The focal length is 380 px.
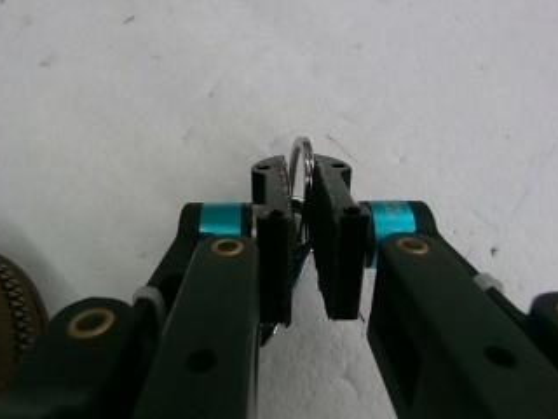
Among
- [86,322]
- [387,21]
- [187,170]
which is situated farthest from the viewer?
[387,21]

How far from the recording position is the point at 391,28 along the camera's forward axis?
0.497 ft

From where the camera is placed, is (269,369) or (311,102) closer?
(269,369)

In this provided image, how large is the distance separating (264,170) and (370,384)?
66 millimetres

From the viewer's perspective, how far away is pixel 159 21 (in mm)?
137

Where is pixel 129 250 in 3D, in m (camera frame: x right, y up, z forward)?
(-0.043, -0.012, 0.109)

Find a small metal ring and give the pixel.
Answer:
(300, 157)

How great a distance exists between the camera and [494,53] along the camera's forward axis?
0.155m

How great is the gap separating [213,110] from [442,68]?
9.0 centimetres

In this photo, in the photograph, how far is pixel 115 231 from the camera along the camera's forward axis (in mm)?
110

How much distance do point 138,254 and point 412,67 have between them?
12.0cm

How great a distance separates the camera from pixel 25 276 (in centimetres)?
10.0

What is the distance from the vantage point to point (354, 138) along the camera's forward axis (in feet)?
0.433

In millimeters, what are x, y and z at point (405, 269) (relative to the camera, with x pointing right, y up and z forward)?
(22, -11, 68)

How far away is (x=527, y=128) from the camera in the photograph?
14.5 cm

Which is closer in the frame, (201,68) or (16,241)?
(16,241)

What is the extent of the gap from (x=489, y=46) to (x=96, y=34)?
152mm

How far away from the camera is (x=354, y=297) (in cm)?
8.6
